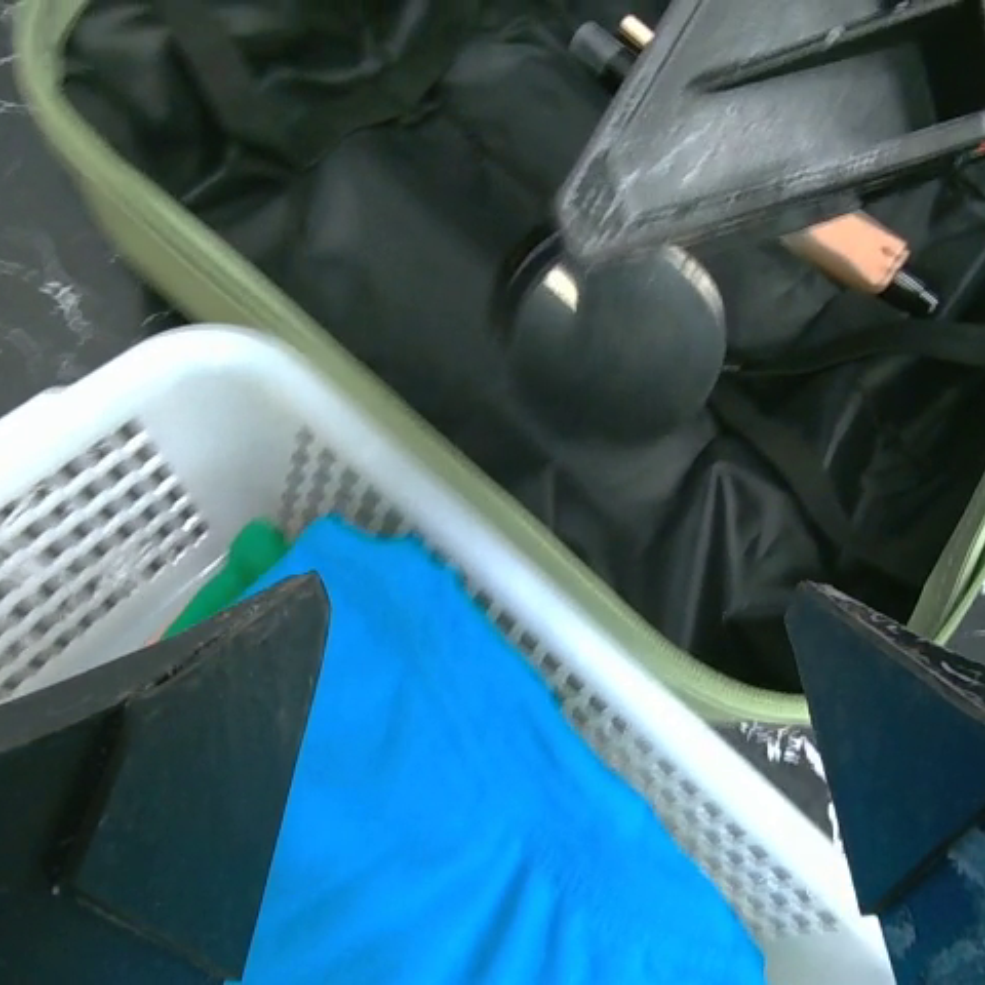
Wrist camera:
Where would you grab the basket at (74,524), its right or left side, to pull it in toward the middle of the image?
right

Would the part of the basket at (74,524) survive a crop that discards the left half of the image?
no

